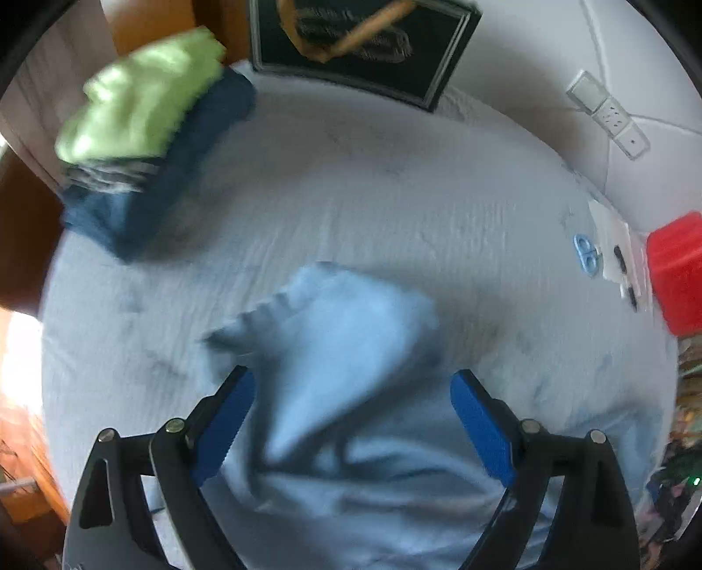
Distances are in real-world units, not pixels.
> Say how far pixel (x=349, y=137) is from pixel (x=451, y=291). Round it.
7in.
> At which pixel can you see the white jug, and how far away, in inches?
Can't see any white jug.
